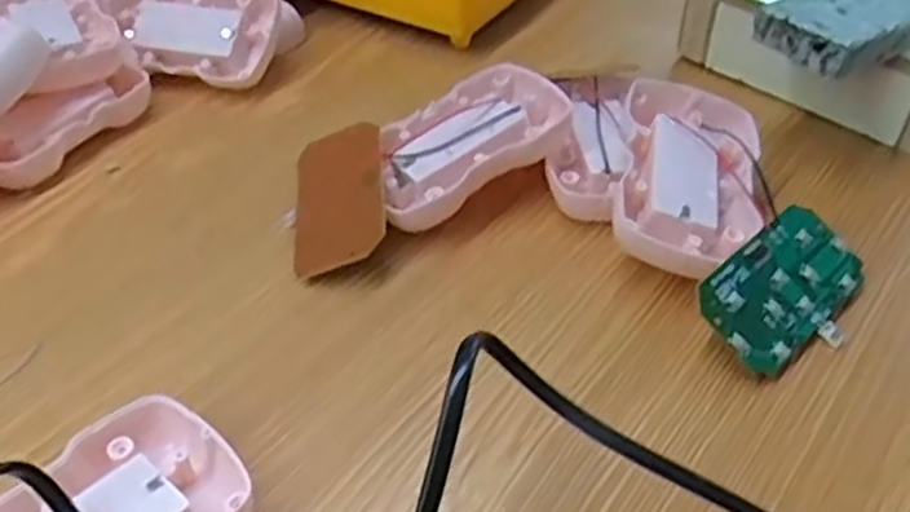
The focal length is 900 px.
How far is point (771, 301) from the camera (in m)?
0.313
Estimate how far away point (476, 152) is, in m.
0.361
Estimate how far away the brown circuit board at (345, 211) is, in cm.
35.2
